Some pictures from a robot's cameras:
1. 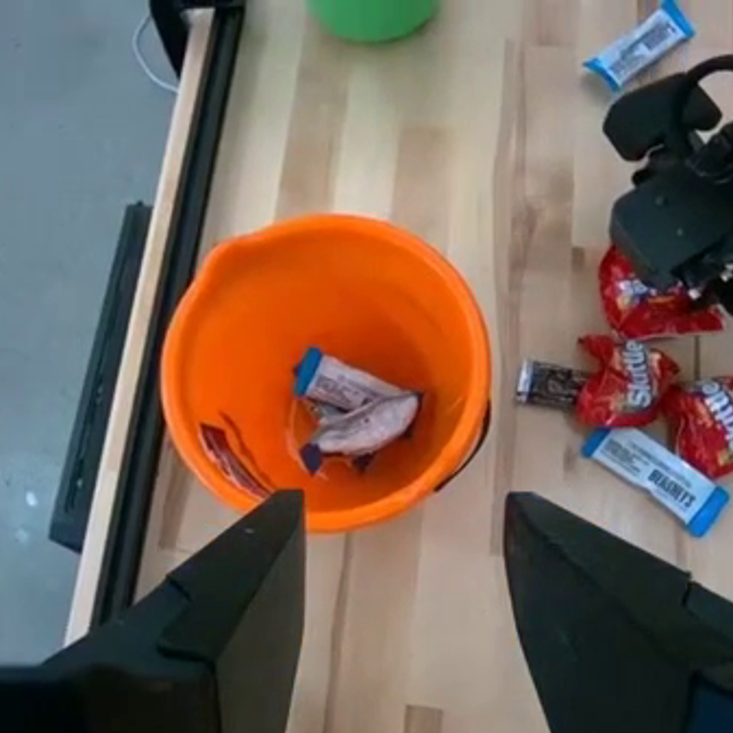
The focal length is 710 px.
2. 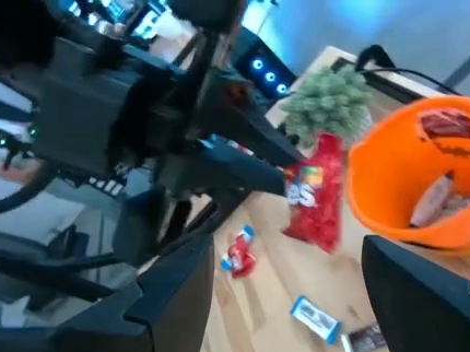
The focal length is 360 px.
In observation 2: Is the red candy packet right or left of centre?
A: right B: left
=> A: right
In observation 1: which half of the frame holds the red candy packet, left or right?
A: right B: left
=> A: right
